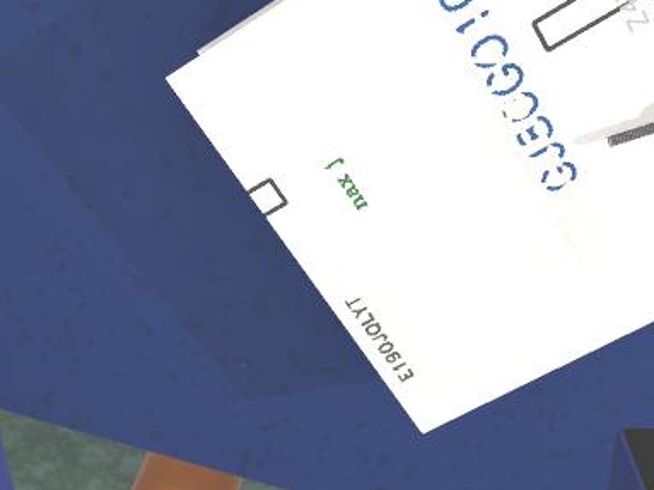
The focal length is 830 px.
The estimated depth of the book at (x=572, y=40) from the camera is 19.3 centimeters.
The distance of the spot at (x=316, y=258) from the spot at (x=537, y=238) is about 5.9 centimeters.
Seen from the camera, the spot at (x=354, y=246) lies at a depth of 22.0 centimeters.
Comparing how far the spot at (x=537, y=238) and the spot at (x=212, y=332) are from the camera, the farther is the spot at (x=212, y=332).
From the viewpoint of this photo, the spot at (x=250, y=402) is 28.6 centimeters away.
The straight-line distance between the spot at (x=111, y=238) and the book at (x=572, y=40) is 15.2 centimeters.
